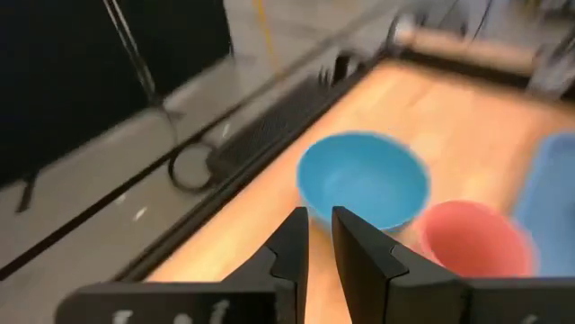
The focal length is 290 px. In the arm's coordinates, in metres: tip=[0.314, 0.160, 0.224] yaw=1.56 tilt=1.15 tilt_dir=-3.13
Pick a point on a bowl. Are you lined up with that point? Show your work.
Bowl: at (364, 181)
Where the gripper would land if lowered vertically: below the picture
Error right in the picture ≈ 0.078 m
Error up in the picture ≈ 0.198 m
Picture right, in the arm's axes = (cos(yaw), sin(yaw)) = (cos(1.56), sin(1.56)) = (0.011, 1.000)
Picture up, in the arm's axes = (-sin(yaw), cos(yaw)) = (-1.000, 0.011)
Move = error right × picture right + error up × picture up = 0.078 × (0.011, 1.000) + 0.198 × (-1.000, 0.011) = (-0.197, 0.080) m
Goal = tip + move = (0.314, 0.160) + (-0.197, 0.080) = (0.117, 0.240) m
Length of the move = √((-0.197)² + 0.080²) = 0.213 m
Lined up (within 0.02 m)? 0.213 ≥ 0.02, so no
